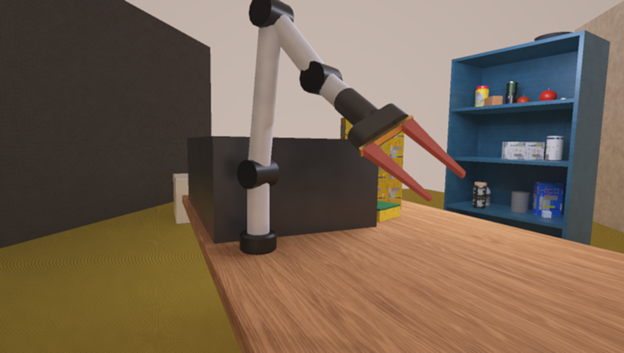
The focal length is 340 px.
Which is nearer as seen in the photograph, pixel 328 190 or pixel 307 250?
pixel 307 250

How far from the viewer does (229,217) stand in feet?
2.32

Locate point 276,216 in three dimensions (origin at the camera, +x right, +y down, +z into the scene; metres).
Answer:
(-0.078, 0.088, 0.751)

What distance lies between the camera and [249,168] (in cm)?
62.3

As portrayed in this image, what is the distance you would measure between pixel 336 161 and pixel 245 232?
27.5 centimetres

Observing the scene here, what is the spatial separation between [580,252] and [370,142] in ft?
1.72

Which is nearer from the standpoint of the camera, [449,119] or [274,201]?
[274,201]

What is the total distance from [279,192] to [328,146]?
15.6 centimetres

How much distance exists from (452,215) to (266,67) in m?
0.72

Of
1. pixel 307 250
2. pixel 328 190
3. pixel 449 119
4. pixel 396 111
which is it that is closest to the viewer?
pixel 396 111

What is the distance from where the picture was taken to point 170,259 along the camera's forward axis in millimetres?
2581

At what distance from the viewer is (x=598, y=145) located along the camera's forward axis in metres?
1.56

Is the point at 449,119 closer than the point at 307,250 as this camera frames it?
No

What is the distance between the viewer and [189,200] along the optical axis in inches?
47.46

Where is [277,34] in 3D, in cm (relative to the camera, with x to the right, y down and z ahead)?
(-5.9, -24.8, 59.5)

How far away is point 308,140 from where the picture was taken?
76.6 cm

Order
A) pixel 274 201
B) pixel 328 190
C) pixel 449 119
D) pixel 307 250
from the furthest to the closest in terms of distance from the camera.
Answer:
pixel 449 119 > pixel 328 190 > pixel 274 201 > pixel 307 250

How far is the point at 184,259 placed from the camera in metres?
2.57

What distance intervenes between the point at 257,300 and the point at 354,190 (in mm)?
434

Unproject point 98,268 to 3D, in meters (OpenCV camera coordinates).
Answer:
(-1.474, 0.639, 2.367)

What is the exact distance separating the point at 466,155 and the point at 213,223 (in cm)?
174.6

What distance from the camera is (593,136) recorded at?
1524 mm

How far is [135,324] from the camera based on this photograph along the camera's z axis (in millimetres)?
1658
